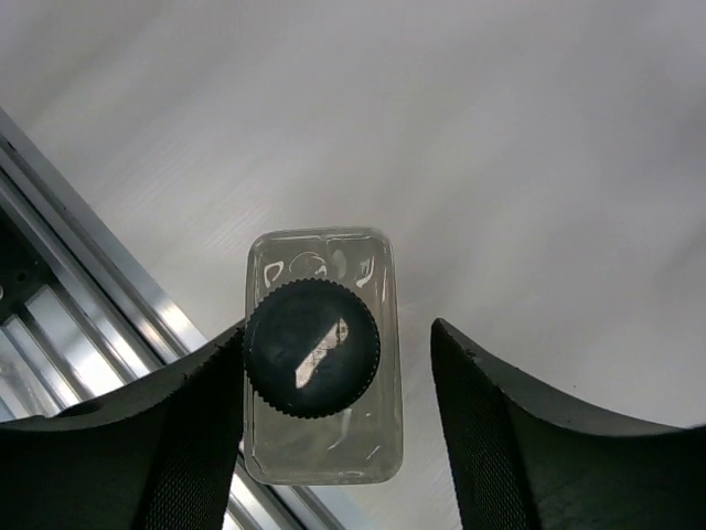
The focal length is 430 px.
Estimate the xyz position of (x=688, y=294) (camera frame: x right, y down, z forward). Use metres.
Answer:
(0.211, 0.016, 0.268)

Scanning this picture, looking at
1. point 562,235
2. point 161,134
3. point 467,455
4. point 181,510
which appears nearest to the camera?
point 181,510

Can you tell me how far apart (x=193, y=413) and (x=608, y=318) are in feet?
0.866

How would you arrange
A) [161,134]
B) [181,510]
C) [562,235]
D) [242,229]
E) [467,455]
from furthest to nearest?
[161,134]
[242,229]
[562,235]
[467,455]
[181,510]

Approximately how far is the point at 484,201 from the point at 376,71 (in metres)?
0.130

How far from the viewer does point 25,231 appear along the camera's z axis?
1.064ft

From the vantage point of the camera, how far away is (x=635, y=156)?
0.290 m

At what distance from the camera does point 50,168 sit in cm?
33.6

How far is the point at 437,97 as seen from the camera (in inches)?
12.40

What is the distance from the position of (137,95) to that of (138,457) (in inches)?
13.81

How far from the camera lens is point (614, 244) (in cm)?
27.9

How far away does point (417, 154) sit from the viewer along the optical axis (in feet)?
1.007

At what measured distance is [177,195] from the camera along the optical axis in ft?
1.047

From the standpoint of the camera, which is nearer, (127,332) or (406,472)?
(406,472)

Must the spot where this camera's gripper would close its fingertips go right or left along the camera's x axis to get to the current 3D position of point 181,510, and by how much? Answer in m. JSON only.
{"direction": "left", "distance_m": 0.030}

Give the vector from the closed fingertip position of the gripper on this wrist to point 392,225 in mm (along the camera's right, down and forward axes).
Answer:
(31, -50, 148)

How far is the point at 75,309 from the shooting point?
307mm

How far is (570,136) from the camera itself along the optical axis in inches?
11.74

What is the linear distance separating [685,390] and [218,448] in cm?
27.8

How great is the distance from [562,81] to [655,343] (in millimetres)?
190

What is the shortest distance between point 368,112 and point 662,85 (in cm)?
20.6

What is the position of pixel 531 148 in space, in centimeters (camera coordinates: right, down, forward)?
(12.4, -8.4, 29.9)

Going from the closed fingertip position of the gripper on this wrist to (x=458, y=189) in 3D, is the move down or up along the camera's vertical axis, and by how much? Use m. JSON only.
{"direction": "up", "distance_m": 0.075}

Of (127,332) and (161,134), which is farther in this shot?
(161,134)

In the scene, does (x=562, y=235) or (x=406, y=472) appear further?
(x=562, y=235)

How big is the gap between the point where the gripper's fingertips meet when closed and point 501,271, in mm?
169

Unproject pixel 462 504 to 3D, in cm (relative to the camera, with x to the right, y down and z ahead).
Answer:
(2.9, 6.2, 11.3)
